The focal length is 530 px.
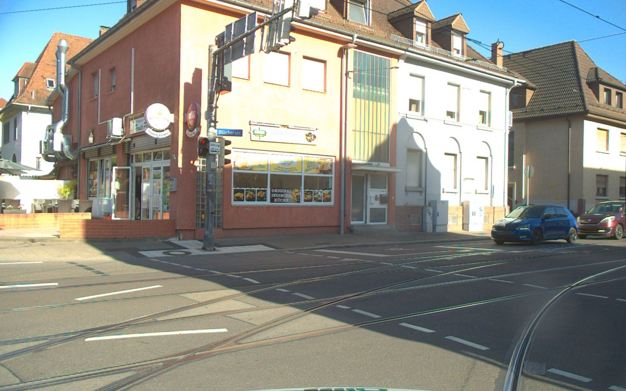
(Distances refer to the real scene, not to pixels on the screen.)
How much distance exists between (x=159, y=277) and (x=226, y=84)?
7.12 metres

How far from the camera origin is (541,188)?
35734mm

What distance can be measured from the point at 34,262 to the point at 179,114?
20.0 feet

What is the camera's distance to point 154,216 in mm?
19128

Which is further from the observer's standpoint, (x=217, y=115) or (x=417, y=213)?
(x=417, y=213)

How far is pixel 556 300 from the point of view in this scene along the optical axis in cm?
806

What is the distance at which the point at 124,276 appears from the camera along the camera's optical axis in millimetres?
10169

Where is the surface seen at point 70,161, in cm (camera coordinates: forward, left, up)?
(2765, 1300, 154)

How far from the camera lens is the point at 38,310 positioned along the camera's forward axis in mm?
6918

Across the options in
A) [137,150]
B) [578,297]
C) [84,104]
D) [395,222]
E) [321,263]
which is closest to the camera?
[578,297]

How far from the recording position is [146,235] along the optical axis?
16.2 meters

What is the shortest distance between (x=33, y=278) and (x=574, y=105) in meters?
33.3

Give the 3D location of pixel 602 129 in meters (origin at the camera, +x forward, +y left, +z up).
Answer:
(35.41, -19.11, 4.02)

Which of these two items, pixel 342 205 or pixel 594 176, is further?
pixel 594 176

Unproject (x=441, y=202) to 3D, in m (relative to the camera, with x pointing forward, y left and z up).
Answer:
(23.98, -5.62, -0.44)

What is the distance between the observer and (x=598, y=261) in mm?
13502

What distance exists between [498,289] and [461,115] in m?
17.9

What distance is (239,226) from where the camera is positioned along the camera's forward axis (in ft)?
59.0

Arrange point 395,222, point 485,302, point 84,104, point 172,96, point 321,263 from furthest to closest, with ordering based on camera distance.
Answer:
1. point 84,104
2. point 395,222
3. point 172,96
4. point 321,263
5. point 485,302

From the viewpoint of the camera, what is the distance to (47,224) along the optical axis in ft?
64.1

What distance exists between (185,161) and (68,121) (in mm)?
12924

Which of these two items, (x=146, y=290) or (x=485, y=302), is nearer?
(x=485, y=302)

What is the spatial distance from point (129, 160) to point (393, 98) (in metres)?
11.2
